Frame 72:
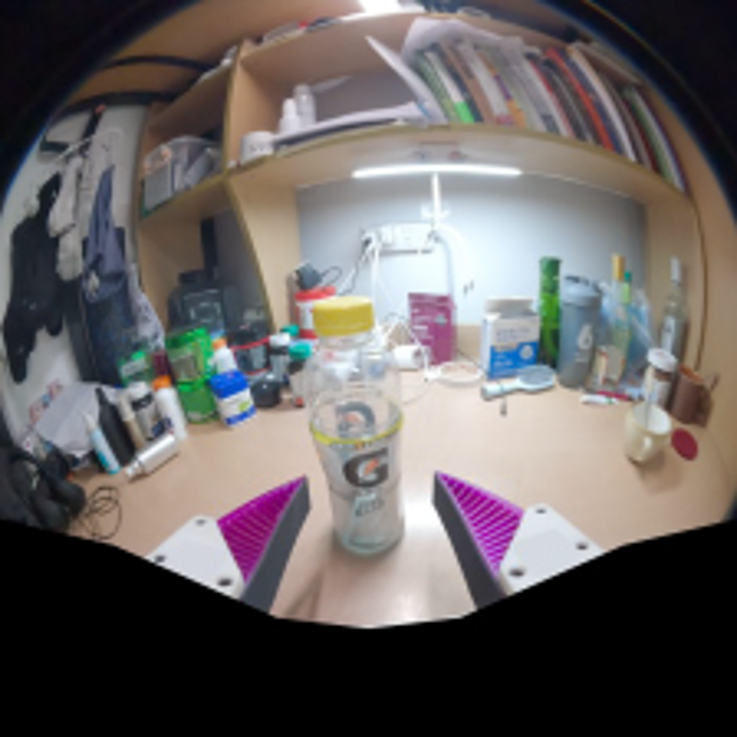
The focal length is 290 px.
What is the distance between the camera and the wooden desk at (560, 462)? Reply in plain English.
Judging by eye, the wooden desk at (560, 462) is 31.3 cm from the camera.
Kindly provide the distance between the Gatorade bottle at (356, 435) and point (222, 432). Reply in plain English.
distance from the Gatorade bottle at (356, 435) to point (222, 432) is roughly 38.2 cm
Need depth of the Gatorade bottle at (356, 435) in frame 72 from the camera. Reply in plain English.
The distance from the camera to the Gatorade bottle at (356, 435) in frame 72 comes out to 18.4 cm.
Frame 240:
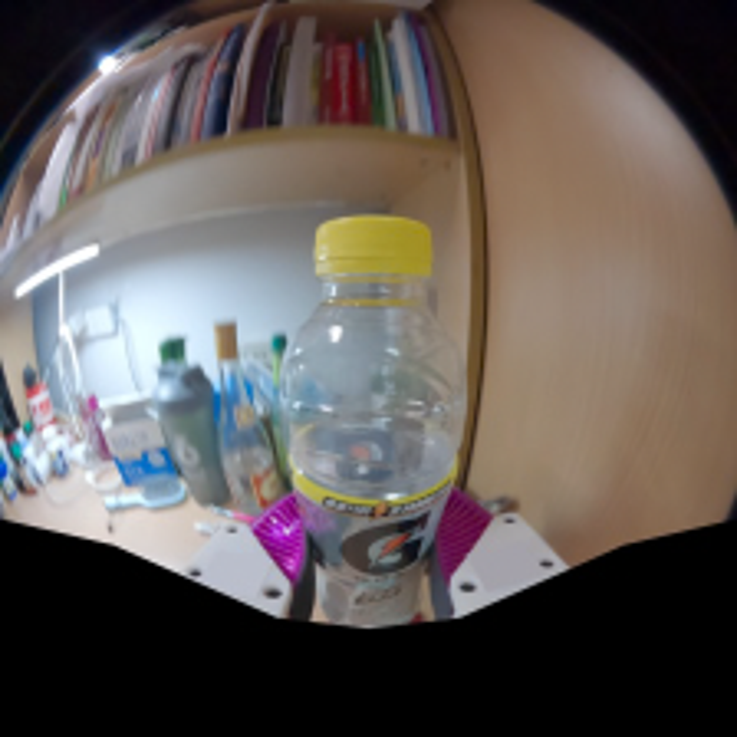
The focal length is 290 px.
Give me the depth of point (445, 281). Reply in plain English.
Looking through the camera, point (445, 281) is about 31.8 cm away.
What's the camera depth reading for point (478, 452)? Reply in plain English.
Point (478, 452) sits 30.9 cm from the camera.
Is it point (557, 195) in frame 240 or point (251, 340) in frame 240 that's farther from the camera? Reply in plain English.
Out of point (557, 195) in frame 240 and point (251, 340) in frame 240, the one further from the camera is point (251, 340) in frame 240.
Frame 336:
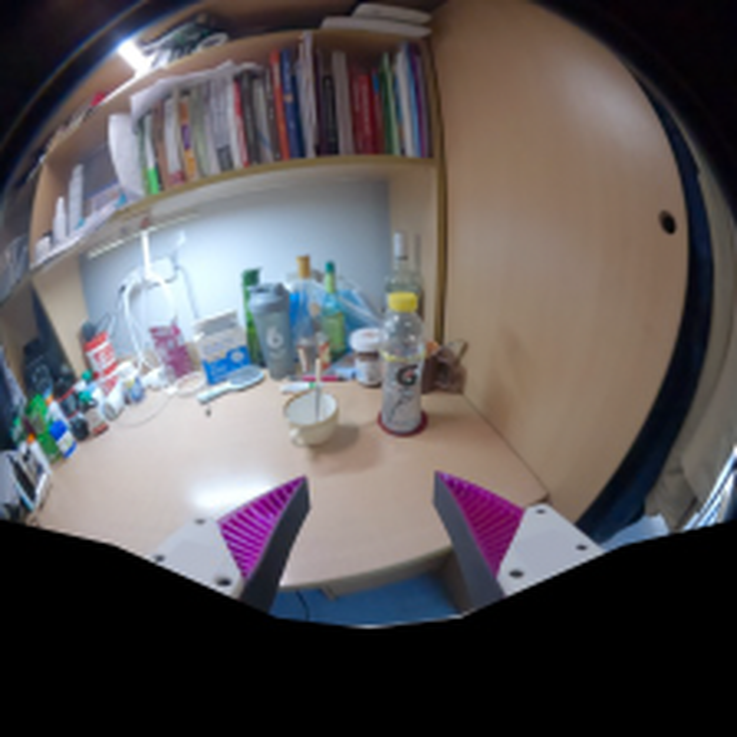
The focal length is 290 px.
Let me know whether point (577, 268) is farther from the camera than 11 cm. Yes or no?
yes
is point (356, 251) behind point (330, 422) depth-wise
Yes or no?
yes
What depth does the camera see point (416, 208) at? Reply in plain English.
The depth of point (416, 208) is 58.3 cm.
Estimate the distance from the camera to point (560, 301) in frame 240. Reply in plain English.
Point (560, 301) in frame 240 is at a depth of 18.1 cm.
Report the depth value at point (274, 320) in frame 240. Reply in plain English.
The camera sees point (274, 320) in frame 240 at a depth of 60.0 cm.
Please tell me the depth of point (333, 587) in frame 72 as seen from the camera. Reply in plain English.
Point (333, 587) in frame 72 sits 20.3 cm from the camera.
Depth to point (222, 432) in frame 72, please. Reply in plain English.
The scene depth at point (222, 432) in frame 72 is 45.7 cm.
